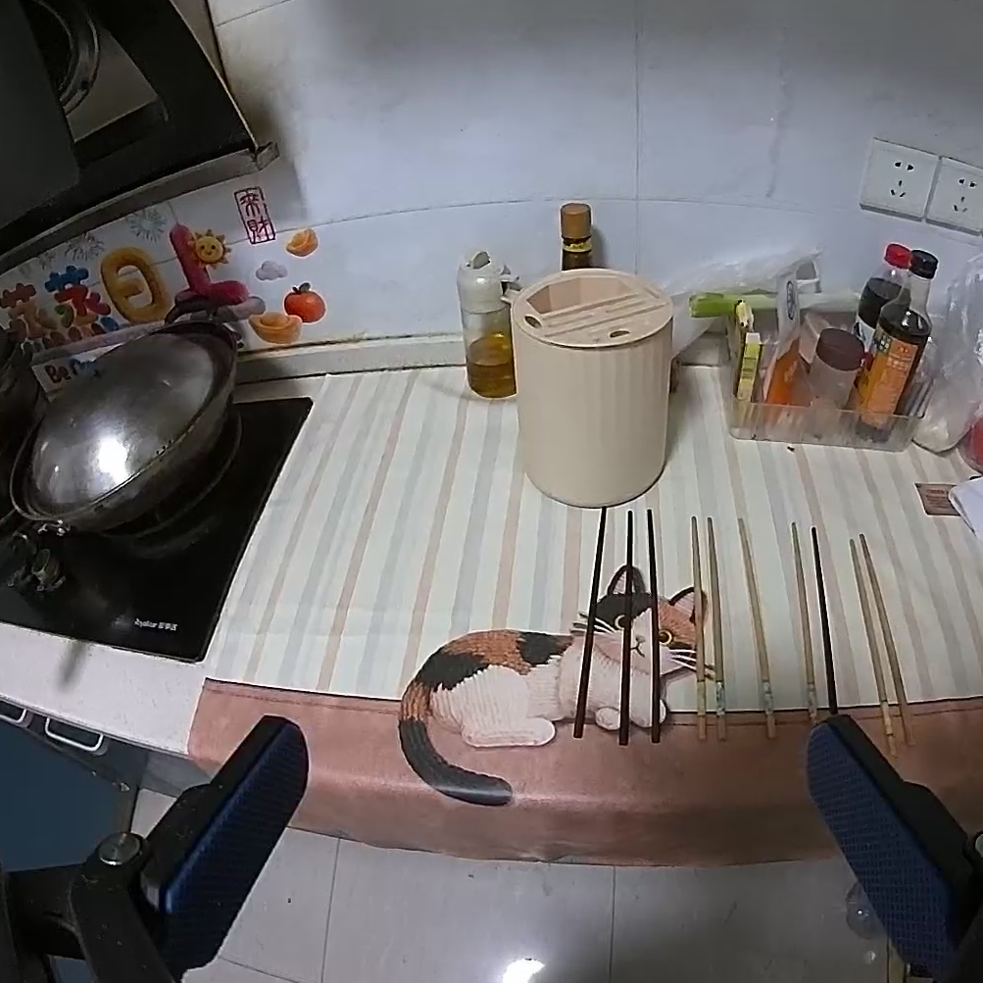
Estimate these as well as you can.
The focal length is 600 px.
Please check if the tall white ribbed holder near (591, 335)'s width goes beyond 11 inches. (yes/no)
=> no
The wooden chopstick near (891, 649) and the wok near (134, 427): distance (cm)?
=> About 81.5 centimeters, straight-line.
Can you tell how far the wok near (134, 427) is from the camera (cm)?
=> The camera is 53.7 centimeters from the wok near (134, 427).
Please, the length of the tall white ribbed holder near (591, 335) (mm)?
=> It measures roughly 238 millimeters.
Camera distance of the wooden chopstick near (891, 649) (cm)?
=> About 50.0 centimeters.
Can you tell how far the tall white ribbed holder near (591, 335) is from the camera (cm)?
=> Roughly 47.1 centimeters.
